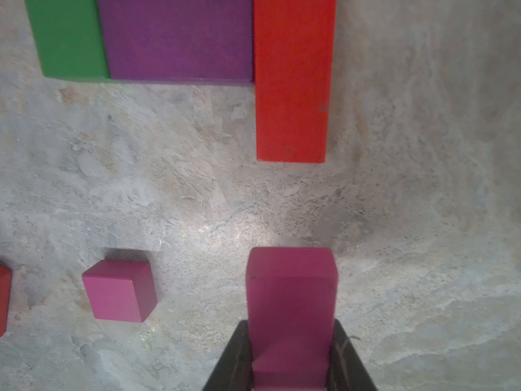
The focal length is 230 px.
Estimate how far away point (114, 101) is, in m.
0.114
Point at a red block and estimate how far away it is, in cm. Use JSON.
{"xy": [295, 6], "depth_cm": 8.2}
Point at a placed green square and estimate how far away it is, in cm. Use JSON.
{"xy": [62, 3], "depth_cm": 8.8}
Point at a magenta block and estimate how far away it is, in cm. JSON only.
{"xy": [118, 282], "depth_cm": 12.6}
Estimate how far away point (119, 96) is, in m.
0.113
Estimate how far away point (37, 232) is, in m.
0.143
